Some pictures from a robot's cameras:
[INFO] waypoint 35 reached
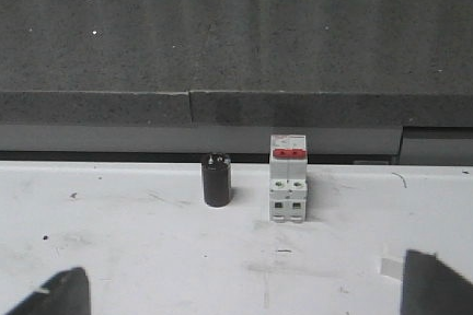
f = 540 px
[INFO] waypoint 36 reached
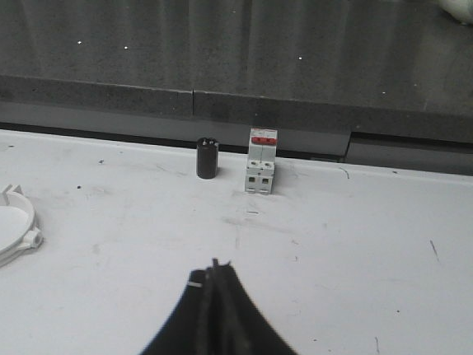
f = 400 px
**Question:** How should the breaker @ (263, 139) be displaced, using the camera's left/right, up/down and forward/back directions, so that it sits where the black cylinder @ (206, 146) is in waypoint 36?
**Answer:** 71 mm left, 6 mm down, 25 mm forward

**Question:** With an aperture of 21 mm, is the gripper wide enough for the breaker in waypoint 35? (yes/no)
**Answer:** no

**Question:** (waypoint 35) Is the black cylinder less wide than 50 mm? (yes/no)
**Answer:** yes

